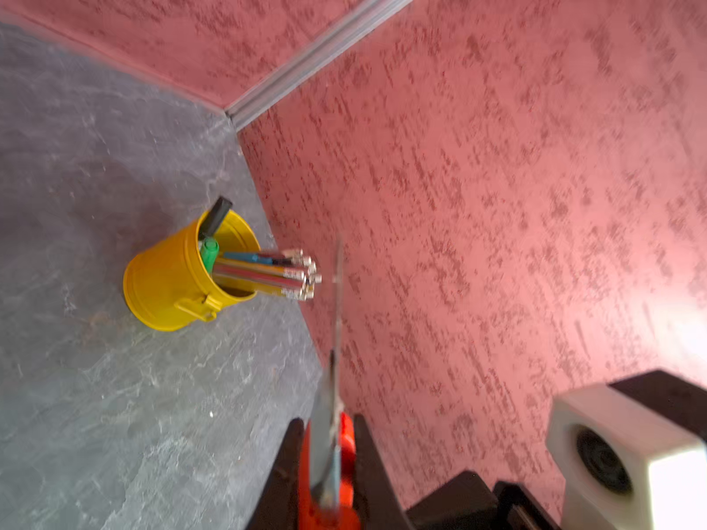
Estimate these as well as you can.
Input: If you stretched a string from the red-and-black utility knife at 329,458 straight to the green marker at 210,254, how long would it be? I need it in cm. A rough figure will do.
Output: 23cm.
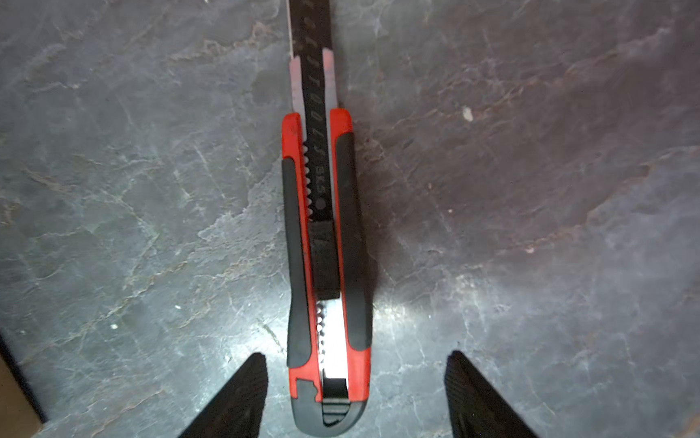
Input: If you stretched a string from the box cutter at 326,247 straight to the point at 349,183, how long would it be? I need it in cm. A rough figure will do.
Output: 3cm.
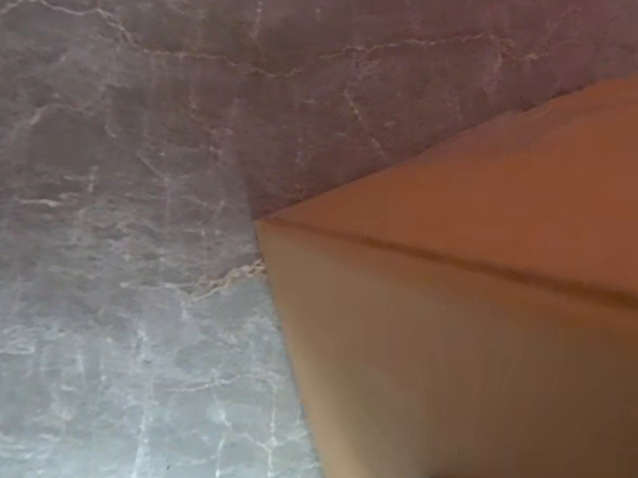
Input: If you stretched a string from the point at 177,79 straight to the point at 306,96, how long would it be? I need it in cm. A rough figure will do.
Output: 4cm.
